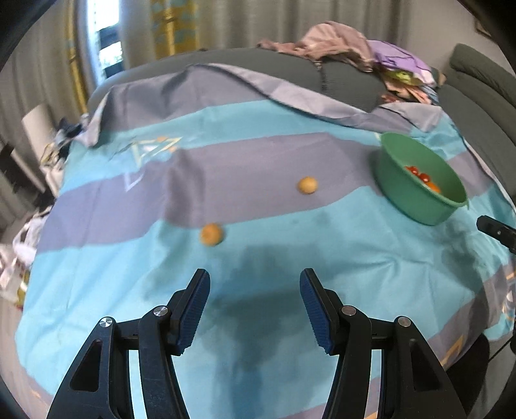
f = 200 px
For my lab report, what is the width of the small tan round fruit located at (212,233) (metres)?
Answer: 0.028 metres
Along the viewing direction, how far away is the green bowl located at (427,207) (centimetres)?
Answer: 21.7 centimetres
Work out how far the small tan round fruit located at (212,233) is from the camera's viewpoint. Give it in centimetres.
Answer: 22.6 centimetres
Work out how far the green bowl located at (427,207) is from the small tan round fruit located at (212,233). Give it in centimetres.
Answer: 31.0 centimetres
